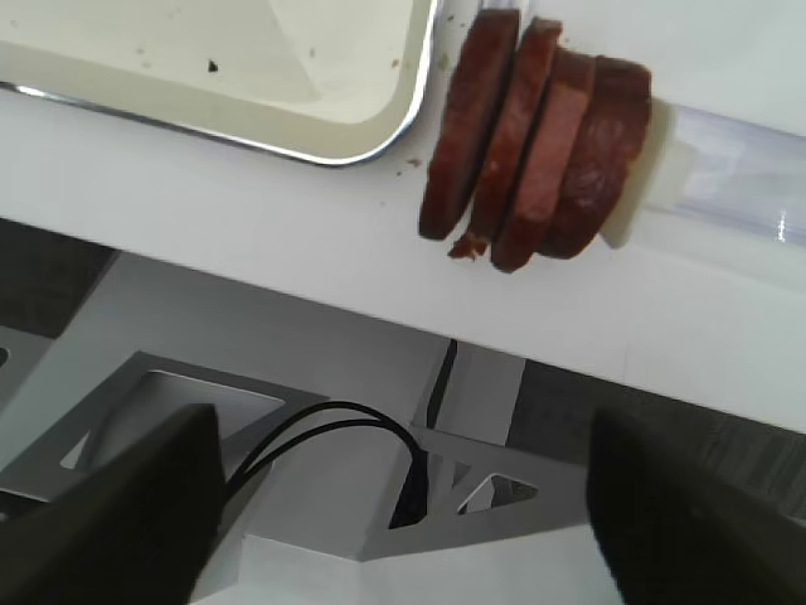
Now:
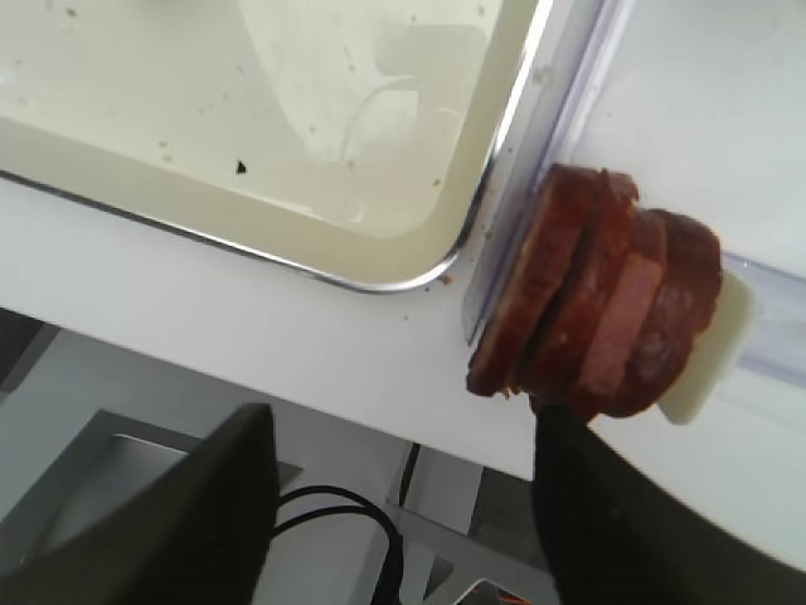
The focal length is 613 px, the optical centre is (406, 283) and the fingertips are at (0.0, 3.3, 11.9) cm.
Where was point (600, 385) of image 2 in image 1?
[535, 212]
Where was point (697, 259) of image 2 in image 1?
[626, 90]
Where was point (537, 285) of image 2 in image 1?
[456, 110]
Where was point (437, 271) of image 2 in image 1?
[396, 139]
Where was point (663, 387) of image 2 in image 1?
[603, 216]
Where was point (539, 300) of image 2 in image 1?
[464, 128]
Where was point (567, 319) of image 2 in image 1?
[495, 147]
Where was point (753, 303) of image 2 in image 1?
[675, 123]
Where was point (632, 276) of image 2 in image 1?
[559, 106]
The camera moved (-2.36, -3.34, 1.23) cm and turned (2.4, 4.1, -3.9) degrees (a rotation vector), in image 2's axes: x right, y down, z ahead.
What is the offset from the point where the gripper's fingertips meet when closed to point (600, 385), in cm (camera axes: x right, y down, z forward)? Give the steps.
In image 1: (535, 212)
Lens distortion: small
With the camera's turn undone = (535, 212) rotated by (-2.4, -4.1, 3.9) degrees = (493, 246)
Parallax in y = 246 - 385 = -139 px
Pixels from centre = 246 - 283 = -37 px
Depth = (focal length × move down - pixels from centre × move ahead) / parallax = (613 × (-3.34) - (-37) × 1.23) / (-139) = (-2047.42 - (-45.51)) / (-139) = -2001.91 / (-139) = 14.4 cm
Right of the camera = (x - centre x) × depth / focal length = (600 - 406) × 14.4 / 613 = 4.6 cm
Down from the camera = (y - centre y) × depth / focal length = (385 - 283) × 14.4 / 613 = 2.4 cm
From the fingertips = (right, down, depth) - fingertips = (4.6, 2.4, 14.4) - (0.0, 3.3, 11.9) = (4.6, -0.9, 2.5) cm
Between the fingers? no
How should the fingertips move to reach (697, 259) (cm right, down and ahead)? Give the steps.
In image 1: (626, 90)
Lens distortion: small
With the camera's turn undone = (626, 90) rotated by (-2.4, -4.1, 3.9) degrees = (587, 135)
Parallax in y = 135 - 259 = -124 px
Pixels from centre = 135 - 283 = -148 px
Depth = (focal length × move down - pixels from centre × move ahead) / parallax = (613 × (-3.34) - (-148) × 1.23) / (-124) = (-2047.42 - (-182.04)) / (-124) = -1865.38 / (-124) = 15.0 cm
Right of the camera = (x - centre x) × depth / focal length = (697 - 406) × 15.0 / 613 = 7.1 cm
Down from the camera = (y - centre y) × depth / focal length = (259 - 283) × 15.0 / 613 = -0.6 cm
From the fingertips = (right, down, depth) - fingertips = (7.1, -0.6, 15.0) - (0.0, 3.3, 11.9) = (7.1, -3.9, 3.1) cm
Between the fingers? no
